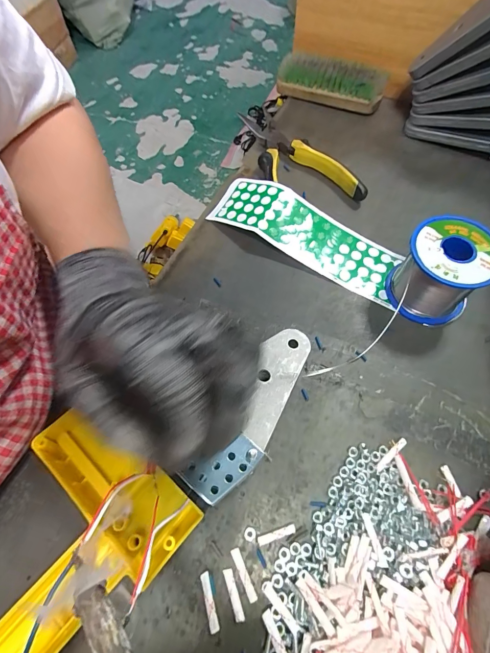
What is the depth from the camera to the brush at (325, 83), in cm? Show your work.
Edge pixels: (278, 69), (383, 94)
Actual size across the line of sight ≈ 13.8 cm
Size in the image = √((383 - 278)² + (94 - 69)²) = 108 px
Focal length ≈ 330 px
Depth = focal length × actual size / size in the image = 330 × 13.8 / 108 = 42.2 cm
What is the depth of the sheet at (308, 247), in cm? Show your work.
Edge pixels: (207, 216), (392, 308)
Actual size across the line of sight ≈ 20.2 cm
Size in the image = √((392 - 207)² + (308 - 216)²) = 207 px
Depth = focal length × actual size / size in the image = 330 × 20.2 / 207 = 32.2 cm
